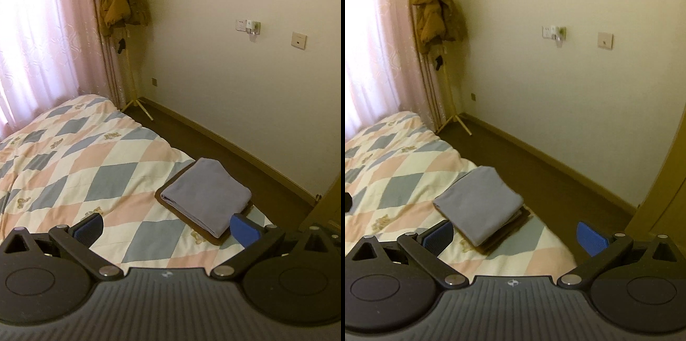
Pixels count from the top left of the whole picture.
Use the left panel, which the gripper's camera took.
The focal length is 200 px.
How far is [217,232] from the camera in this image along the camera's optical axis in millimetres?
472

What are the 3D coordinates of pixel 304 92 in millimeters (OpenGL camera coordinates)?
(799, 460, -914)

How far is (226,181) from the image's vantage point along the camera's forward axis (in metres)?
0.586

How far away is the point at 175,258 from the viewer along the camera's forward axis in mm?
479

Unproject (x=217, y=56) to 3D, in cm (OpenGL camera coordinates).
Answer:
(34.5, 82.5, -123.7)

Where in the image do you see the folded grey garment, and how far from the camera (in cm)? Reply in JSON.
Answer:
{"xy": [207, 196], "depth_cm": 54.9}

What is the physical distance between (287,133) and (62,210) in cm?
135.1

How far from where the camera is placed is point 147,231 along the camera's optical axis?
533mm

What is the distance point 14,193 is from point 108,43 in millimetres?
1568

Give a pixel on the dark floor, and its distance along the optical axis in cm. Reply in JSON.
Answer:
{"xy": [223, 151], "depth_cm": 168.2}

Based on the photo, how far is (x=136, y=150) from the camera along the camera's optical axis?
0.717 meters

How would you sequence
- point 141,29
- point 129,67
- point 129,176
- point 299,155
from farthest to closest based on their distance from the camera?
point 129,67, point 141,29, point 299,155, point 129,176

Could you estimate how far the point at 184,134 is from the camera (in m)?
1.865

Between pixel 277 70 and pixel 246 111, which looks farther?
pixel 246 111

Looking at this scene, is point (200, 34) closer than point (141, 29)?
Yes

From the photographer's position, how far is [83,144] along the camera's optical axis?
0.774 meters

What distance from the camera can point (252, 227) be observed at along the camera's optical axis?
10.6 centimetres

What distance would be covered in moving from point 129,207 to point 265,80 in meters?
1.124

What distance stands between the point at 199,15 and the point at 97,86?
1188mm
